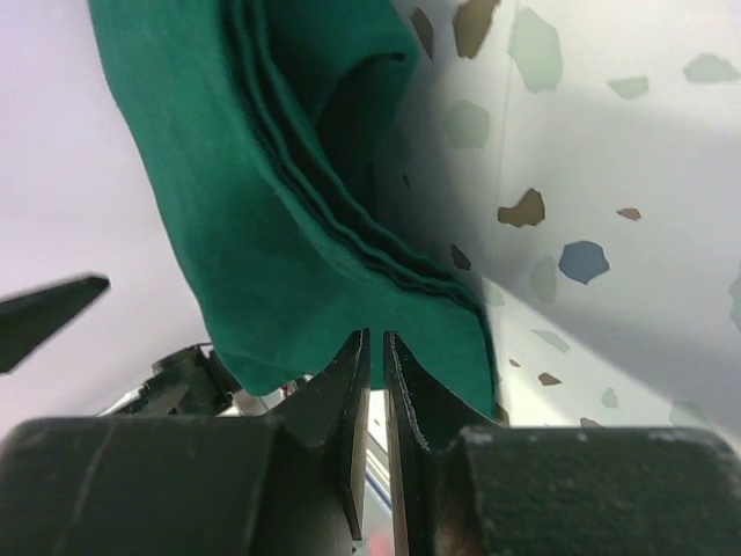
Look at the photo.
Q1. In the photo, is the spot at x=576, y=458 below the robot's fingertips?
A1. Yes.

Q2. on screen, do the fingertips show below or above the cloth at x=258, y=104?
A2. Below.

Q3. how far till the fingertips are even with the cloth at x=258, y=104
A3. 3.9 cm.

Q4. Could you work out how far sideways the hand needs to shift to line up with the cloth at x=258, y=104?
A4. Left by 3.3 cm.

